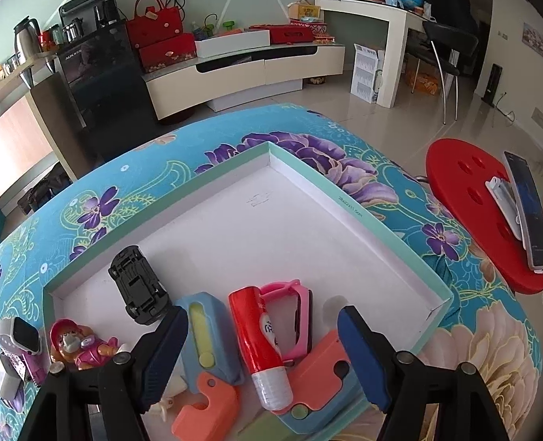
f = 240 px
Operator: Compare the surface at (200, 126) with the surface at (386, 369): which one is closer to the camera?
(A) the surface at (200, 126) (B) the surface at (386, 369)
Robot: (B) the surface at (386, 369)
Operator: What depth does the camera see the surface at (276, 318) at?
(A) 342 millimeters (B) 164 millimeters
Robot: (B) 164 millimeters
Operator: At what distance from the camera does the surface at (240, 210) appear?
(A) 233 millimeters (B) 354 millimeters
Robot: (A) 233 millimeters
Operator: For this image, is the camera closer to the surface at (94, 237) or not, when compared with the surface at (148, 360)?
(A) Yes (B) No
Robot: (B) No
